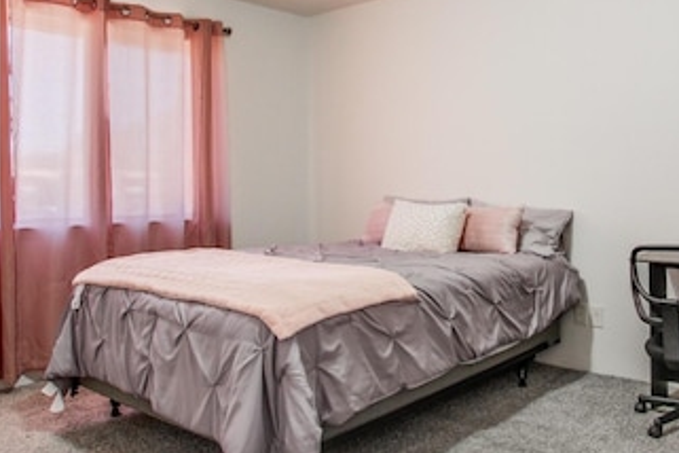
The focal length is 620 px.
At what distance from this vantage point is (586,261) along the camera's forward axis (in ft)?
11.5

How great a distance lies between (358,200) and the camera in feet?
16.2

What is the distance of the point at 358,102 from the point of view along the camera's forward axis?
4.87m

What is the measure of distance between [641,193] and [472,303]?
1.27 m

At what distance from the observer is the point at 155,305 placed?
268 centimetres

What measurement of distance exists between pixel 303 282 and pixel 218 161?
2415 millimetres

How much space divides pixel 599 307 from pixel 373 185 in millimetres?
2012

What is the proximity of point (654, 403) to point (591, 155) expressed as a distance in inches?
56.5

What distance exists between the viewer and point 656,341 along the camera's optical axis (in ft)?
8.53

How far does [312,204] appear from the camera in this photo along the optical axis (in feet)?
17.6

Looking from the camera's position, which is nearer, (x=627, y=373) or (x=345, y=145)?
(x=627, y=373)

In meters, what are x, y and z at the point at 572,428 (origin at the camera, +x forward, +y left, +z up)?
(2.71, -1.07, -0.92)

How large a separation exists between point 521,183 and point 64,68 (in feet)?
9.25

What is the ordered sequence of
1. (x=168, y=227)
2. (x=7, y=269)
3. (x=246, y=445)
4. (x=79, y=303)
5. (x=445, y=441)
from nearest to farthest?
(x=246, y=445) → (x=445, y=441) → (x=79, y=303) → (x=7, y=269) → (x=168, y=227)

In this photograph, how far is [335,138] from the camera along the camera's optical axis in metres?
5.10

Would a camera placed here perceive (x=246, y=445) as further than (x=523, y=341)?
No

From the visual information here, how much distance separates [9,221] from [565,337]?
320 cm

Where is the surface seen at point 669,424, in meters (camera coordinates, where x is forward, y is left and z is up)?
(2.64, -1.51, -0.91)

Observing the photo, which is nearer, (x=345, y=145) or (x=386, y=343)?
(x=386, y=343)

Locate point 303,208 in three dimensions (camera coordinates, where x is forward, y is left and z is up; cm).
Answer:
(535, 25, 16)

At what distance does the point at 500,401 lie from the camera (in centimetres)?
316

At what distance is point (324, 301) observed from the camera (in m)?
2.26

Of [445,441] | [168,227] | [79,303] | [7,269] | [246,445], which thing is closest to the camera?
[246,445]
